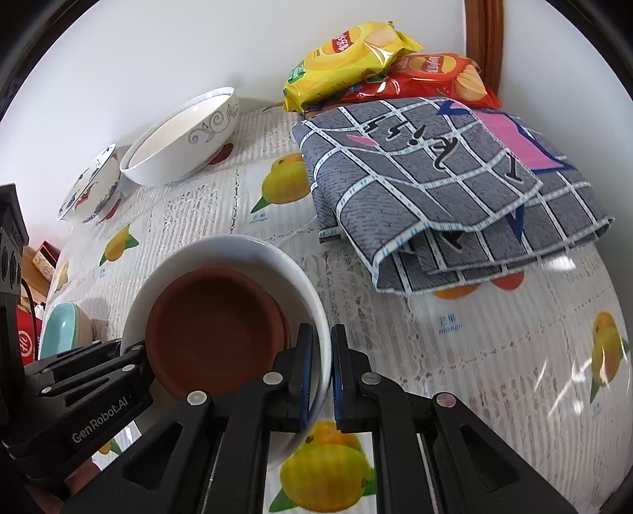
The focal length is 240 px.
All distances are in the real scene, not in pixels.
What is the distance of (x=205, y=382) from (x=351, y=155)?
0.514 ft

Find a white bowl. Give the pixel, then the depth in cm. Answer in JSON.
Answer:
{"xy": [237, 249], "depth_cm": 12.2}

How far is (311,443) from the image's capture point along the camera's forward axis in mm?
119

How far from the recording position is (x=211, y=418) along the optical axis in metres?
0.062

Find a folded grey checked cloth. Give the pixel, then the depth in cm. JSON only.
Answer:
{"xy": [446, 178], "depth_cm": 15.3}

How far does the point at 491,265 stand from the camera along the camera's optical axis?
5.42 inches

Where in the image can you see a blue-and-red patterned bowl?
(91, 190)

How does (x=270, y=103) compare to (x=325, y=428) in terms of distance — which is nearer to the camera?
(x=325, y=428)

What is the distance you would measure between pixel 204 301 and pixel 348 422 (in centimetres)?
9.4

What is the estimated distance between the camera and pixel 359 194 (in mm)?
124

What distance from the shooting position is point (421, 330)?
5.46 inches

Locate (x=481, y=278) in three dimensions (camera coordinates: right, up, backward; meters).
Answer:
(0.105, -0.006, -0.136)

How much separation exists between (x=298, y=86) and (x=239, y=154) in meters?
0.116

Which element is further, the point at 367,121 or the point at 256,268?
the point at 367,121

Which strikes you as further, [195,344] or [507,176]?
[507,176]

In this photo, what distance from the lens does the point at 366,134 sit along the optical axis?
18.2cm

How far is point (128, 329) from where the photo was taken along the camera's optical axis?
109mm

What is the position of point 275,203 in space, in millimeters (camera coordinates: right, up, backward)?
(-42, 60, -214)

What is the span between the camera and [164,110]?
1.003 ft

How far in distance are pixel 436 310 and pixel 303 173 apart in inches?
6.65
